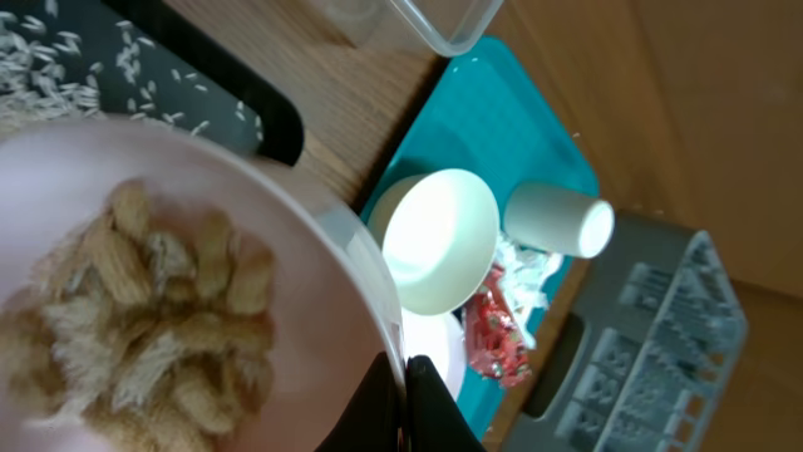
Prompt: Estimate the camera's range to the red snack wrapper. In m, please.
Response: 0.380 m

Prompt: From the image, estimate how long the cup seen at (558, 220) really is. In m, please.
Response: 0.102 m

Prompt: Does the cup seen at (558, 220) fit in 0.03 m of space side to side? Write 1 for yes and 0 for no.
Response: 0

